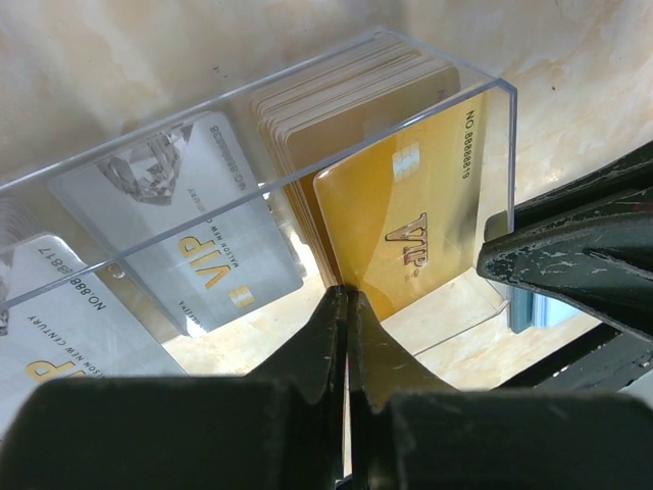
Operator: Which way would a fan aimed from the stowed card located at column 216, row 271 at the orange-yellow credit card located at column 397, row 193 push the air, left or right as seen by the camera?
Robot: right
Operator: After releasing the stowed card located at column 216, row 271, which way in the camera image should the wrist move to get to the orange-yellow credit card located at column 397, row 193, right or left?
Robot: right
